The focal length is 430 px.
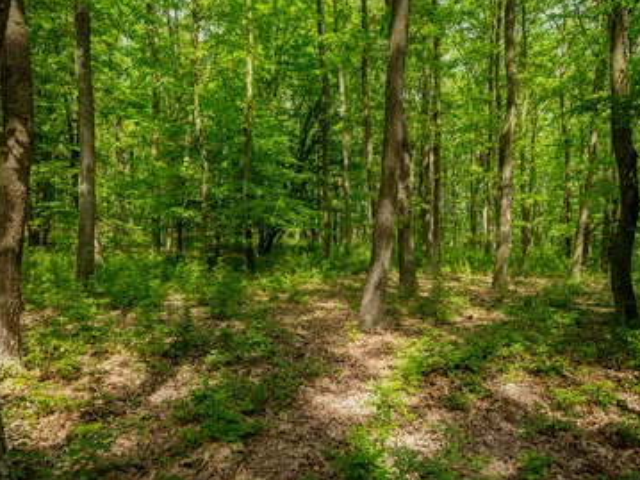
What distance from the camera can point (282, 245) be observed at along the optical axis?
71.4 feet

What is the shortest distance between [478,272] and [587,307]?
770cm

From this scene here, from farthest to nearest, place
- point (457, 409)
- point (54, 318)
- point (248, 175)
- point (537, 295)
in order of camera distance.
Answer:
point (248, 175)
point (537, 295)
point (54, 318)
point (457, 409)

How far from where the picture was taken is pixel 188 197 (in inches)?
616

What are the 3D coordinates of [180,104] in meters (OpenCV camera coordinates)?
(-5.10, -5.05, 16.95)

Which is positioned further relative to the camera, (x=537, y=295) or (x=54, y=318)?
(x=537, y=295)

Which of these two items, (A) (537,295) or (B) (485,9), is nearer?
(A) (537,295)

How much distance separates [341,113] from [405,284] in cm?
800

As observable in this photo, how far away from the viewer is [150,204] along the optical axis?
53.0ft

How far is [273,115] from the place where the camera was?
16782 millimetres

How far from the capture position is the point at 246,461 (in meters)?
4.48

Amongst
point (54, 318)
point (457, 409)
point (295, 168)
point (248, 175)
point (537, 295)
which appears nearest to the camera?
point (457, 409)

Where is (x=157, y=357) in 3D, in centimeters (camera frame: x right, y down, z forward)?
(-255, 190, 710)

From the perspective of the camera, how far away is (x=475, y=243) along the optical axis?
2961cm

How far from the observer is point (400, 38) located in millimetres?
8696

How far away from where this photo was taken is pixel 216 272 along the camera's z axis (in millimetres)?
13260

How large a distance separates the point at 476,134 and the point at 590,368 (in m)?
14.3

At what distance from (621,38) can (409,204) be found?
5.91 m

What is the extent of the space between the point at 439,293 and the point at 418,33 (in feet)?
26.1

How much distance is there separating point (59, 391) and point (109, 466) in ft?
6.95

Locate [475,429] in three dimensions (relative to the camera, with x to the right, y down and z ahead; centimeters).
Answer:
(191, 231, 500)

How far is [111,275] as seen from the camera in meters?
12.3
